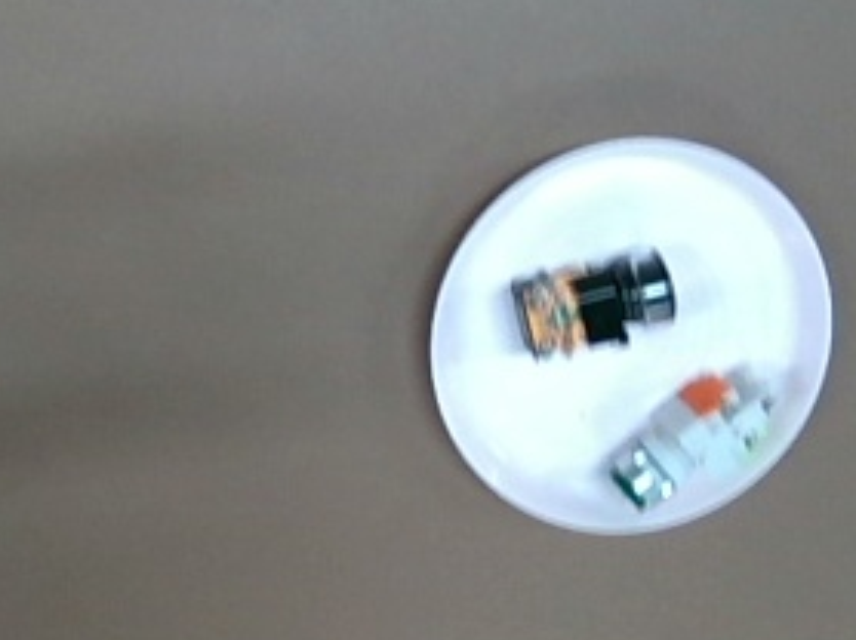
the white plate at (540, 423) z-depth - 563 millimeters.
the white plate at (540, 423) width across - 184 millimeters.
